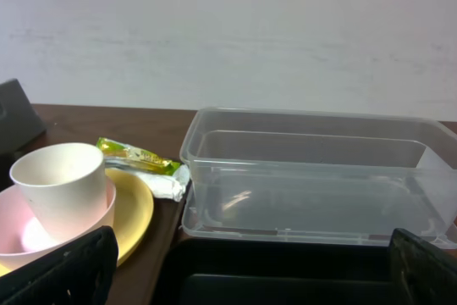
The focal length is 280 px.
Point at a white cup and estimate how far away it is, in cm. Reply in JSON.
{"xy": [77, 208], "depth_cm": 25.0}
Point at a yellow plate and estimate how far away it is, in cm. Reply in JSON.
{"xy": [134, 213], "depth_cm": 31.3}
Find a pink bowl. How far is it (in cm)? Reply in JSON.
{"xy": [17, 241], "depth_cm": 27.5}
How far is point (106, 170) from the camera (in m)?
0.370
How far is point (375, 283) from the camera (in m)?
0.270
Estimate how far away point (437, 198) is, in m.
0.291
